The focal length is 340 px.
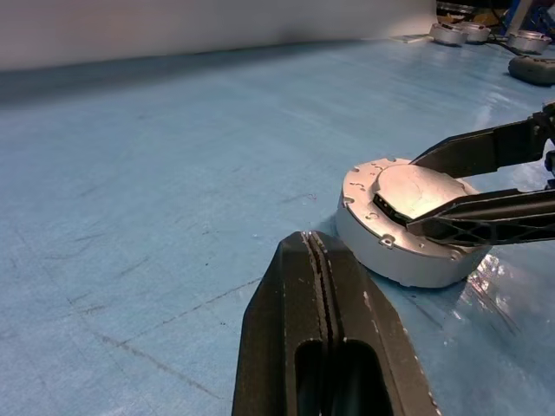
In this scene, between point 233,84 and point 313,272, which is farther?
point 233,84

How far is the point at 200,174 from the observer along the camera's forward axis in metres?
0.273

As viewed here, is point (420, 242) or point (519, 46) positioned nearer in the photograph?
point (420, 242)

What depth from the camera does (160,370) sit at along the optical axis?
144 millimetres

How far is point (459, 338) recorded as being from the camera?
0.557 ft

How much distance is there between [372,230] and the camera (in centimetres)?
18.8

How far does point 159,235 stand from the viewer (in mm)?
211

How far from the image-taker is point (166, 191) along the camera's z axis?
250 millimetres

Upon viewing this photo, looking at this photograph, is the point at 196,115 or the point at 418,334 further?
the point at 196,115

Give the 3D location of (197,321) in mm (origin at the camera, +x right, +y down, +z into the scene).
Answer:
(-38, 52, 165)

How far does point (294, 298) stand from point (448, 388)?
0.124 m

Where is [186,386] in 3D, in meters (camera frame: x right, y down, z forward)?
(-0.037, 0.071, 0.139)

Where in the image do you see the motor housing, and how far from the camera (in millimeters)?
(400, 261), 184 millimeters

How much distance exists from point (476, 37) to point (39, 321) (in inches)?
43.31

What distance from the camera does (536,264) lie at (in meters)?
0.220

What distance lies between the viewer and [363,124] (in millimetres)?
388

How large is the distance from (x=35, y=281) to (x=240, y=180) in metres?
0.149

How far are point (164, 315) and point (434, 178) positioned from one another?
0.577 feet
